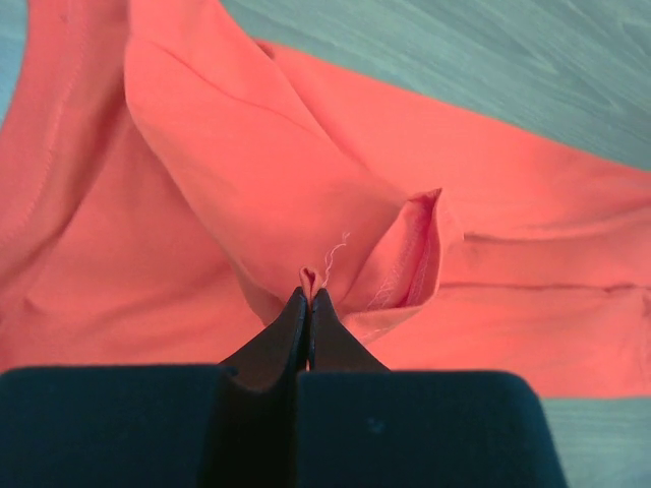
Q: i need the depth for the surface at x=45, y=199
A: 21.6 centimetres.
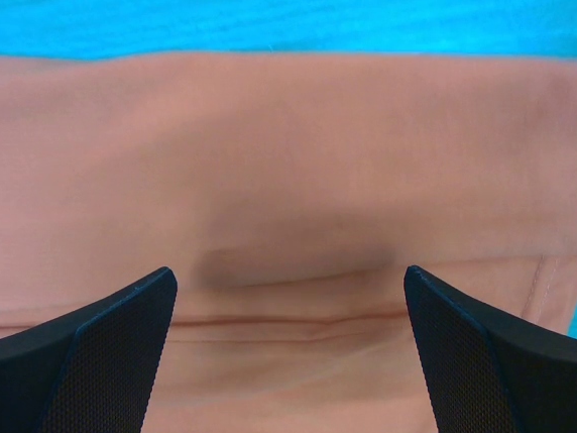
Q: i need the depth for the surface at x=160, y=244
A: 17.6 centimetres.
